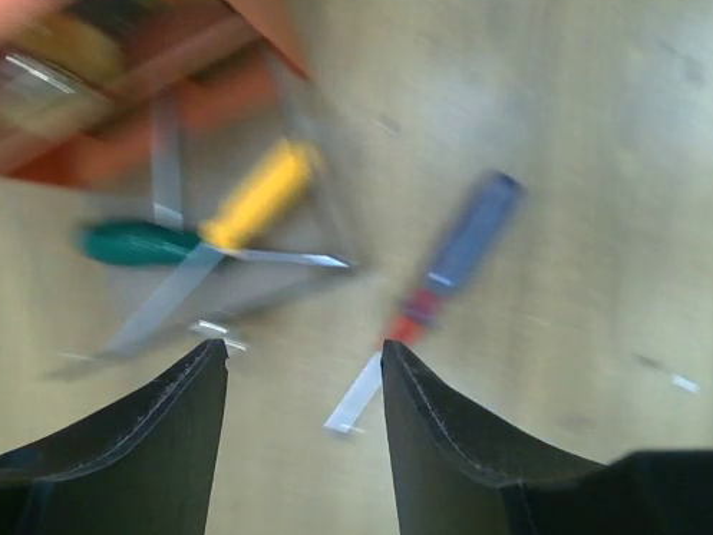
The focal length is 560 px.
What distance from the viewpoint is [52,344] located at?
0.348 metres

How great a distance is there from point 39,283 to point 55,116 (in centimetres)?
15.5

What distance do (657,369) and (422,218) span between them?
131 millimetres

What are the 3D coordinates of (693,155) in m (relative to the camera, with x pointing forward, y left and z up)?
(0.263, -0.152, 0.051)

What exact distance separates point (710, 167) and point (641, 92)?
46 millimetres

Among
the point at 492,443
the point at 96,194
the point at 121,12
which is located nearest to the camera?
the point at 492,443

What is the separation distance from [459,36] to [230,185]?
14.4cm

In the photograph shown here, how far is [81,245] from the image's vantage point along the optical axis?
31.0 cm

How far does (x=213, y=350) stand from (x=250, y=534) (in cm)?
22.9

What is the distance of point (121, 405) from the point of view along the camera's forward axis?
97 mm

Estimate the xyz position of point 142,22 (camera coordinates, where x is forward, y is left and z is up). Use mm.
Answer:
(216, 84, 96)

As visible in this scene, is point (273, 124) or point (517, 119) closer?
point (517, 119)

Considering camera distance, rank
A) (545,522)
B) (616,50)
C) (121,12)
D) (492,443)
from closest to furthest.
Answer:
1. (545,522)
2. (492,443)
3. (121,12)
4. (616,50)

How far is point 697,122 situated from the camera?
10.33 inches

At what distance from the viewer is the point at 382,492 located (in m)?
0.297

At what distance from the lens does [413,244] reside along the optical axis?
0.959 feet

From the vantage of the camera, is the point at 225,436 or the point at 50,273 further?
the point at 50,273

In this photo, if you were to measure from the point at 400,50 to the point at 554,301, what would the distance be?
5.85 inches

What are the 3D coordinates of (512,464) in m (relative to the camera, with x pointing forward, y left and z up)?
(0.071, -0.020, -0.025)

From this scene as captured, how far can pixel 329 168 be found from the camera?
30.3 cm

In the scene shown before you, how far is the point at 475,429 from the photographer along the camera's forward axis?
88 millimetres

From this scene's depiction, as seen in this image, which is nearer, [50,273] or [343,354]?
[343,354]

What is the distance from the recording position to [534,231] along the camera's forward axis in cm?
27.9
